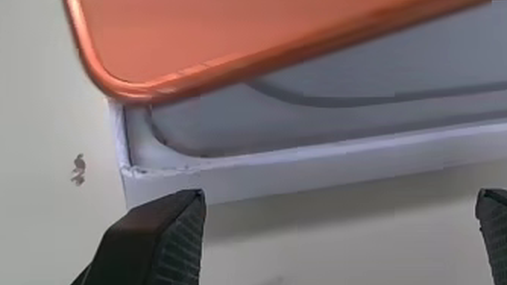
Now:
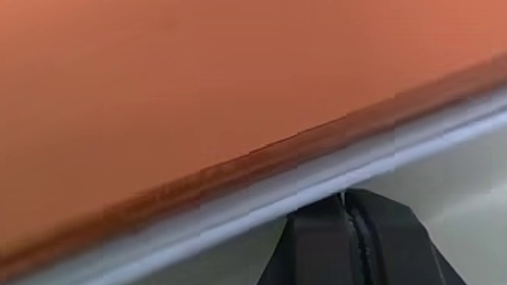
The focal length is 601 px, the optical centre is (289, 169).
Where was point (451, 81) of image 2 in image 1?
moved
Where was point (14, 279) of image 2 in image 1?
moved
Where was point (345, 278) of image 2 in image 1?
on the gripper
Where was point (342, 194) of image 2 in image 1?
on the gripper
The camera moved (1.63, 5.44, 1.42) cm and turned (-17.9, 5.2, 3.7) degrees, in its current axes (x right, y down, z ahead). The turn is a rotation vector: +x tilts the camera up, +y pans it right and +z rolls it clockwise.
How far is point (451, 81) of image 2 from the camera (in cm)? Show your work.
Match in image 1: it moved, so can't triangulate
Estimated depth: about 8.7 cm
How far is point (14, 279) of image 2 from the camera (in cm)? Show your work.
Match in image 1: it moved, so can't triangulate
Estimated depth: about 7.4 cm
